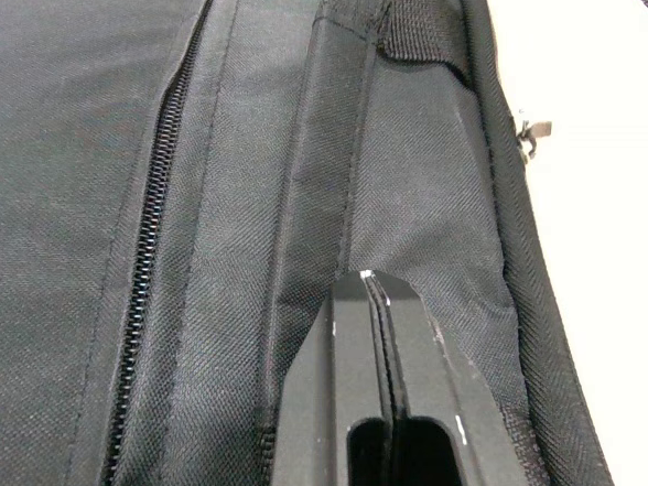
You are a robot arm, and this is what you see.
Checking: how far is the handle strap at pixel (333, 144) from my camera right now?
11.6cm
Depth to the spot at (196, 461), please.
7.7cm
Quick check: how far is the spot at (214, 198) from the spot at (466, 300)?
6.6cm
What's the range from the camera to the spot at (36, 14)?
17.2cm
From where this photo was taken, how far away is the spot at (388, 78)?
13.7cm
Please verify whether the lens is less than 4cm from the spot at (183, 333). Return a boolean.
false
